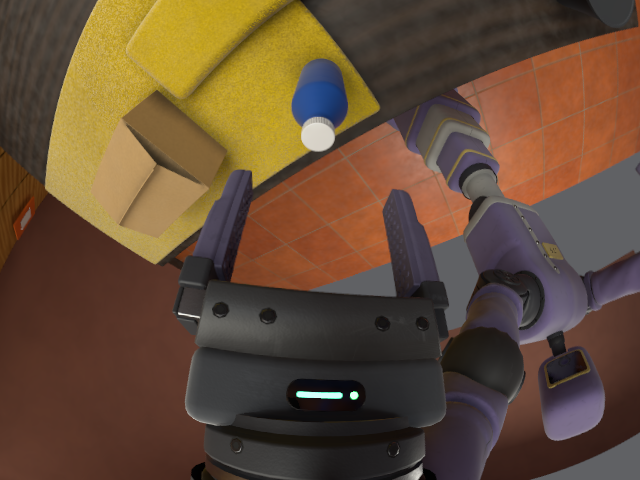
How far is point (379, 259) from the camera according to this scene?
7.919 feet

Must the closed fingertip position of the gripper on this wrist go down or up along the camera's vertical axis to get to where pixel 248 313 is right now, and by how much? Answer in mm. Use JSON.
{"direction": "down", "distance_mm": 44}

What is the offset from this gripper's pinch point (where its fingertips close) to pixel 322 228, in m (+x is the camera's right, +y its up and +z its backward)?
(0.019, 0.068, -1.949)

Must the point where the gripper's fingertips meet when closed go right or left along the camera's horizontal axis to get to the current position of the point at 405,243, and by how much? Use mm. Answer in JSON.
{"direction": "right", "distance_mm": 35}

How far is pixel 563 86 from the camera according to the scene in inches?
35.51

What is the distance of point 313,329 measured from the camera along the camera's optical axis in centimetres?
6.5

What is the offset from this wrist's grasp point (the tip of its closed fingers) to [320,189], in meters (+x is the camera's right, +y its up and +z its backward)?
(0.003, 0.322, -1.625)

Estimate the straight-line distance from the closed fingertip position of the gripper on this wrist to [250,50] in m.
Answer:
0.403

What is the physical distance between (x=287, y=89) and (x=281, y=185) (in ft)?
4.346

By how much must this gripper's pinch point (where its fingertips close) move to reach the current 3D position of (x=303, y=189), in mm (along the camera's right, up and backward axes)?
(-114, 323, -1627)

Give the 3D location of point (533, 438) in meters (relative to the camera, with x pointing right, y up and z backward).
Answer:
(3.435, -3.194, -2.228)

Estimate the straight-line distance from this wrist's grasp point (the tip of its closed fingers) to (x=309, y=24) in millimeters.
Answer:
386

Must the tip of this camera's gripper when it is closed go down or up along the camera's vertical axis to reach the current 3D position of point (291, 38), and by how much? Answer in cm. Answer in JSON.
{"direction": "up", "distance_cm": 31.7}

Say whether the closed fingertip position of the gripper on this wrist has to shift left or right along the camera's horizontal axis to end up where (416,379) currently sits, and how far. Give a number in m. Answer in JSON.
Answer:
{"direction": "right", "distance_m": 0.025}

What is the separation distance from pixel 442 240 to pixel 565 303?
198.7 cm

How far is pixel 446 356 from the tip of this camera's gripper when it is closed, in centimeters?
17.0

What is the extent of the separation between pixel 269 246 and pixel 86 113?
192.7 cm

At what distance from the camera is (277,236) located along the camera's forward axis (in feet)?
7.115

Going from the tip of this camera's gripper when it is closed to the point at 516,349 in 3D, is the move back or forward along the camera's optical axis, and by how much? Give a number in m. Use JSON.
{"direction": "forward", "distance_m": 0.025}

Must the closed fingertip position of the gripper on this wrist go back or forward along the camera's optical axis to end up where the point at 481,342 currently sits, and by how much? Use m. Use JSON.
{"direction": "forward", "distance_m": 0.037}
